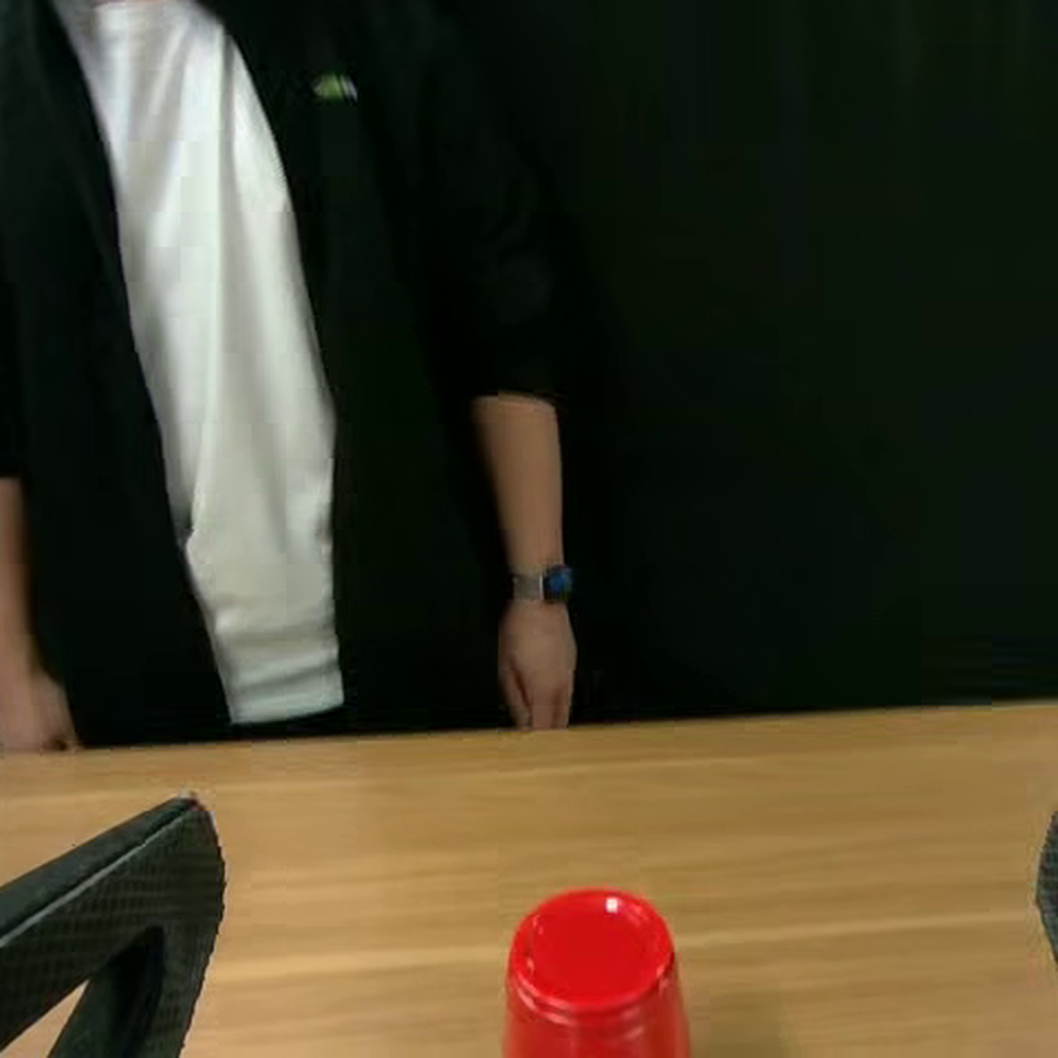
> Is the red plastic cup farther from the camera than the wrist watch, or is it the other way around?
the wrist watch
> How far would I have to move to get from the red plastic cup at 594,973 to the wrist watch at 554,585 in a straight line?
16.7in
